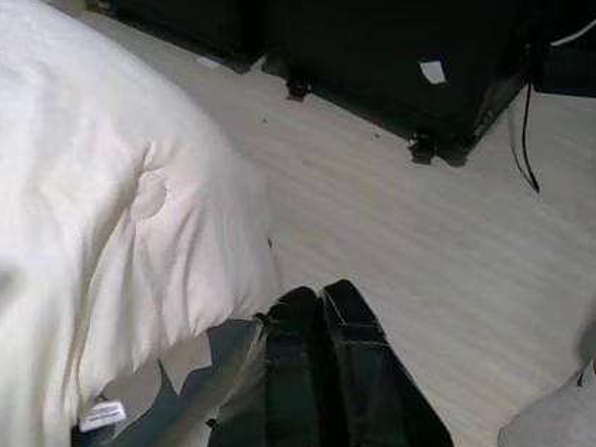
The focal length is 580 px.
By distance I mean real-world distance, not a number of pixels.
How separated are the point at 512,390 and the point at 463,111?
44.1 centimetres

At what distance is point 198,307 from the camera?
45.3 cm

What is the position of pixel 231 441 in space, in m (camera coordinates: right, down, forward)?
(-0.008, 0.027, 0.071)

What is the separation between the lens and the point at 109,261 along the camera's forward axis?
1.271ft

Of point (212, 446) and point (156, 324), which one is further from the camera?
point (156, 324)

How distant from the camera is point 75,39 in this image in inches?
19.88

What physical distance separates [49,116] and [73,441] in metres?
0.239

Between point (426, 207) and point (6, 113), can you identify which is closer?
point (6, 113)

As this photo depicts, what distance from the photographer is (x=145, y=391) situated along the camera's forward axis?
448mm

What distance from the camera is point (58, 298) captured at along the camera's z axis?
0.348 metres

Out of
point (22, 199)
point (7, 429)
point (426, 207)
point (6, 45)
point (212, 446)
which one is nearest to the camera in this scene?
point (212, 446)

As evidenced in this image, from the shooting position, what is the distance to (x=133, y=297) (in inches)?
15.82

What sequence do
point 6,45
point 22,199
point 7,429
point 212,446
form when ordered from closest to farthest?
point 212,446 → point 7,429 → point 22,199 → point 6,45

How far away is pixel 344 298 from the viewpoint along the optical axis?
0.094 m

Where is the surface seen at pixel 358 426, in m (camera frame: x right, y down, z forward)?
(0.007, 0.024, 0.069)

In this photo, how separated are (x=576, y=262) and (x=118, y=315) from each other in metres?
0.804

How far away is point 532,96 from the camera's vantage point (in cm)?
120.4

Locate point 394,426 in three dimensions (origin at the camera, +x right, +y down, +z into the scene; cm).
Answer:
(1.1, 2.4, 7.0)

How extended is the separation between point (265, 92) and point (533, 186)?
1.751 ft

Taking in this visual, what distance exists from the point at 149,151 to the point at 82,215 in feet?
0.275

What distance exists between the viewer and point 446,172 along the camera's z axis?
106.4cm

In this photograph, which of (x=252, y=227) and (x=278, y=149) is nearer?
(x=252, y=227)

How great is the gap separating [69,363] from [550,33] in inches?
42.55
